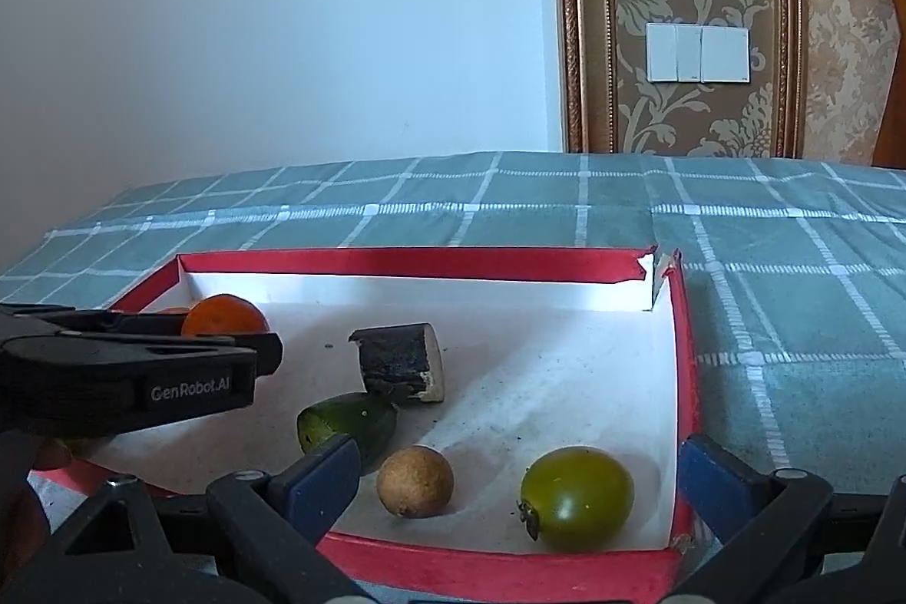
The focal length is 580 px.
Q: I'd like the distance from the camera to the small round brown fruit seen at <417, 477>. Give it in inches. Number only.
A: 7.3
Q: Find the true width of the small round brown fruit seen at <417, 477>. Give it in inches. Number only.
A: 1.0
